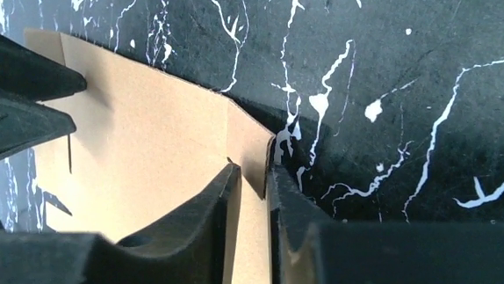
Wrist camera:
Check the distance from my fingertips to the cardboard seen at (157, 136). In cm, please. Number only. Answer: 8.6
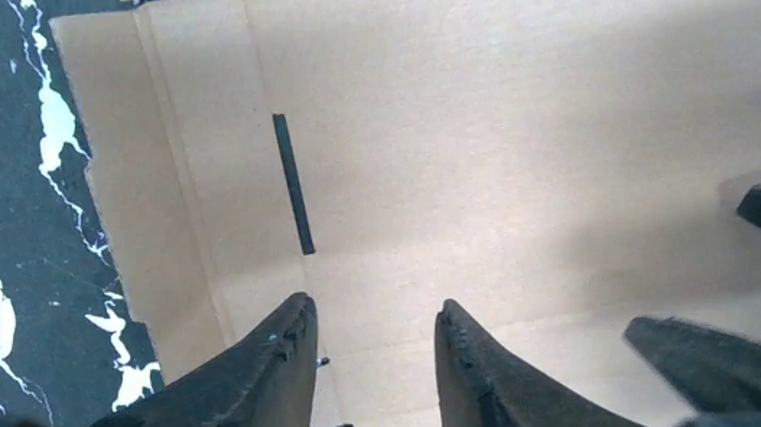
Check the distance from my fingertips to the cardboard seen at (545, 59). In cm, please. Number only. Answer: 11.0
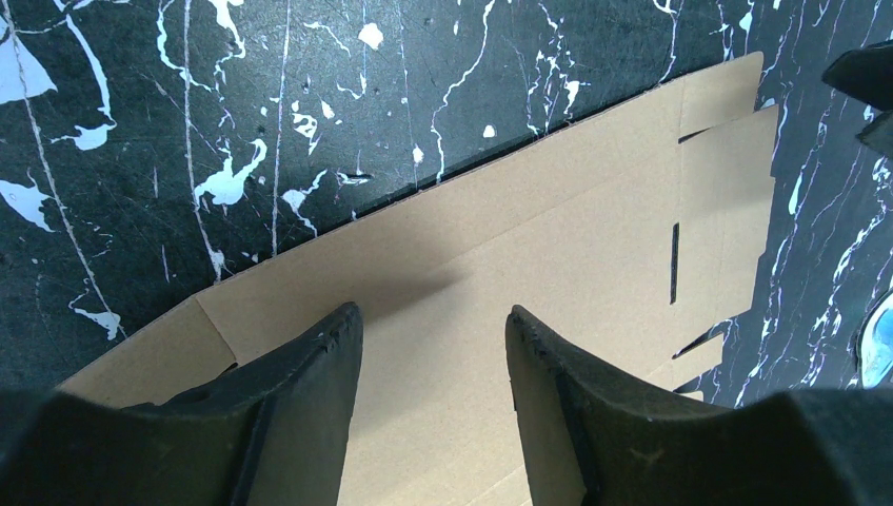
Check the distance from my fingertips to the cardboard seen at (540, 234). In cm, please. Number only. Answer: 5.8
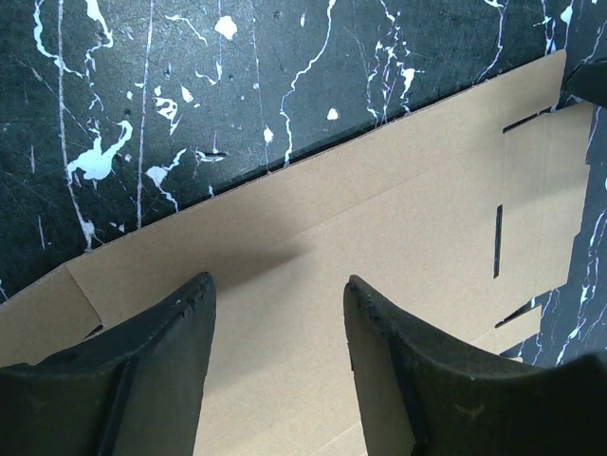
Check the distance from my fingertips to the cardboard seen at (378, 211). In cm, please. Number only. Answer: 5.9
